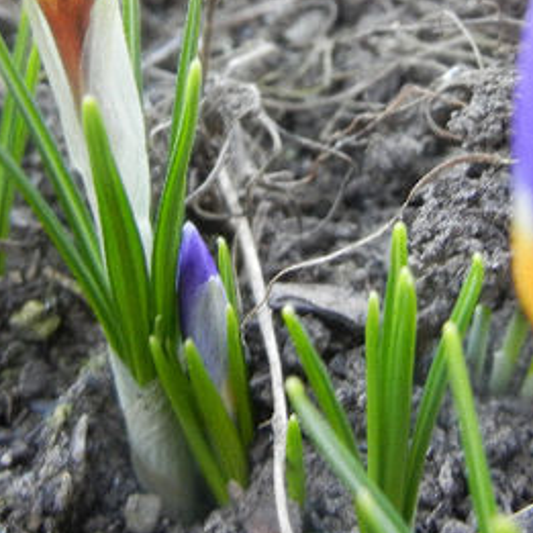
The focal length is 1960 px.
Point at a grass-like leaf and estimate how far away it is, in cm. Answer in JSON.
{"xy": [119, 244], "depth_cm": 22.0}
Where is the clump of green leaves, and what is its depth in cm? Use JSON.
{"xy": [384, 399], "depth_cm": 20.1}
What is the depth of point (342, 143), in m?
0.271
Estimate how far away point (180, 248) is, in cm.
22.8
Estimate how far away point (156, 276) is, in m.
0.226
